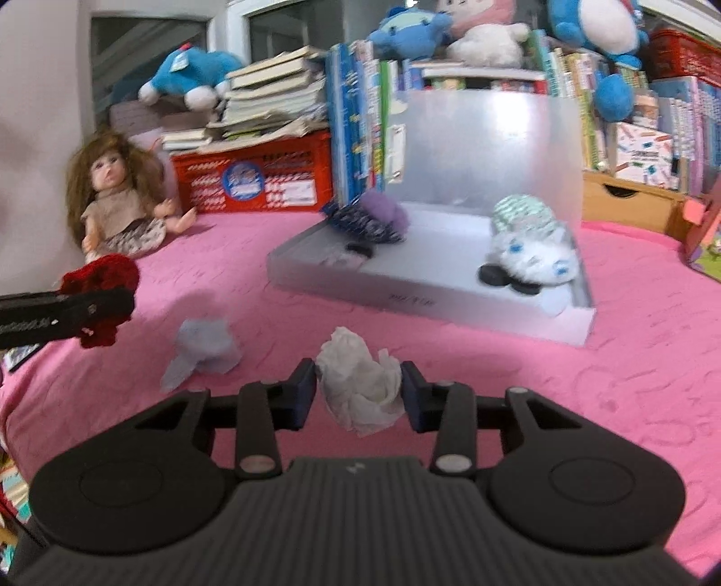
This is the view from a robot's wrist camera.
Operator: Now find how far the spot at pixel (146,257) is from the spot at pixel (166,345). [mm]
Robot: 283 mm
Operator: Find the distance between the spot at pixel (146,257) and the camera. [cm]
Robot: 46.3 cm
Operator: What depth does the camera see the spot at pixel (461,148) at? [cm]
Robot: 47.3 cm
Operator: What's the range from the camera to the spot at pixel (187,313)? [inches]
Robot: 12.1 in
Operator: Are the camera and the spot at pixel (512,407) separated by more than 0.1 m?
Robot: nope
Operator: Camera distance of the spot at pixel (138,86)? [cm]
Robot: 51.7 cm
